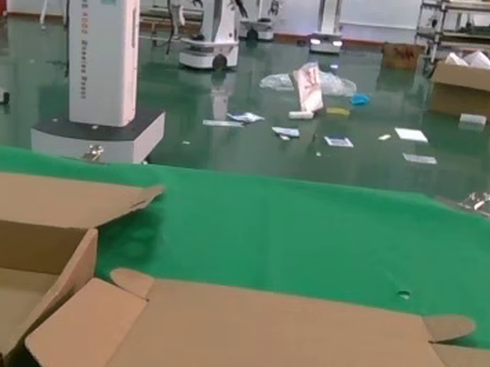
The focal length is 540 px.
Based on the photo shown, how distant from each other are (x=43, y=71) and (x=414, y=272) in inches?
199.88

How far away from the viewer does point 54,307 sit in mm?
380

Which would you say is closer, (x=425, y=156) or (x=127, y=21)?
(x=127, y=21)

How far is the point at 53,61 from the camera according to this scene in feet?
17.85

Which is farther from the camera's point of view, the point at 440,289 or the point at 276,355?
the point at 440,289

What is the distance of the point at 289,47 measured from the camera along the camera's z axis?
6870mm

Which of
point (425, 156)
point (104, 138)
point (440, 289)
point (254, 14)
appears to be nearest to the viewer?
point (440, 289)

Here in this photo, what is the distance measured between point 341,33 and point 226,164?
14.378 ft

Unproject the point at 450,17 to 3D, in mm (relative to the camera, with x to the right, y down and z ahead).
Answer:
(2289, -1868, 6228)

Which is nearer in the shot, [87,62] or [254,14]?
[87,62]

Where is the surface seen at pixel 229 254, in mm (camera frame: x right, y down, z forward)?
(-17, 74, 574)

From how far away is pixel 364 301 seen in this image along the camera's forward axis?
520 millimetres

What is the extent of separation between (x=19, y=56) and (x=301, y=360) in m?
5.89

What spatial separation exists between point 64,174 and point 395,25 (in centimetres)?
670.7

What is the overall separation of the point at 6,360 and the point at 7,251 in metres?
0.20

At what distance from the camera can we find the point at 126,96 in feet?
8.62

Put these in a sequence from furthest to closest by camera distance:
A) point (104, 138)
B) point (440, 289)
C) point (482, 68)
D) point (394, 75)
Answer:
point (394, 75) > point (482, 68) > point (104, 138) > point (440, 289)

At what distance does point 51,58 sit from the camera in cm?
555.6

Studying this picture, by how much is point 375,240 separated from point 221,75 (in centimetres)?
490.6

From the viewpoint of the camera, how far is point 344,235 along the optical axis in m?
0.65

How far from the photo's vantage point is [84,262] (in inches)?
17.65

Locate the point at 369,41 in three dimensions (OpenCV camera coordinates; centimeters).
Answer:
(153.9, -177.4, 688.7)

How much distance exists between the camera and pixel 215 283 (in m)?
0.52
